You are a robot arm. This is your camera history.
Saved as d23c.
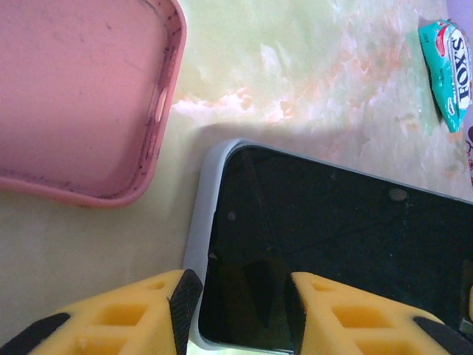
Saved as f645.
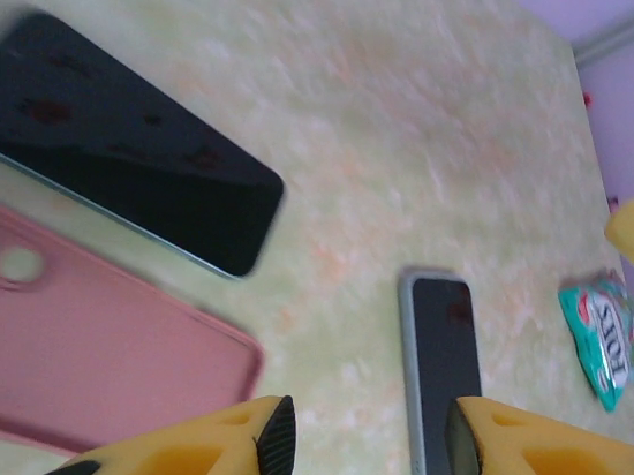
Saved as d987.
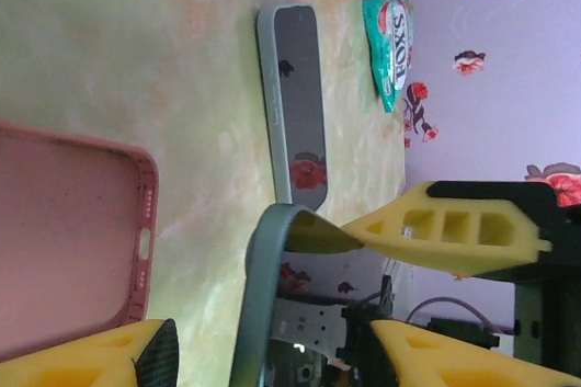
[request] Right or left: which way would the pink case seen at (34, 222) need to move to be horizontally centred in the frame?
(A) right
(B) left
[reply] (A)
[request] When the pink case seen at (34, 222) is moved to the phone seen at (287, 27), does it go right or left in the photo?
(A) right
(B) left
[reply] (A)
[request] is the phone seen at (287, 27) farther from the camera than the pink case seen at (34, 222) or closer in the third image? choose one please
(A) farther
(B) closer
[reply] (A)
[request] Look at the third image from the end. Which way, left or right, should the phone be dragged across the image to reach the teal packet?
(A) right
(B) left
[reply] (A)
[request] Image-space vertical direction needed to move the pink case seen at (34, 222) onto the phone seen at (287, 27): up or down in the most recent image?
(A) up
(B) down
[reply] (A)
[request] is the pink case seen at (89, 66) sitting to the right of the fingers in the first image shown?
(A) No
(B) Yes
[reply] (A)
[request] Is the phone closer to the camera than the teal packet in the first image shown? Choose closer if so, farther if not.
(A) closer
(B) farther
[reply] (A)
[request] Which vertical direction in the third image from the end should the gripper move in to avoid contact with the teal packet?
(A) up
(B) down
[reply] (B)
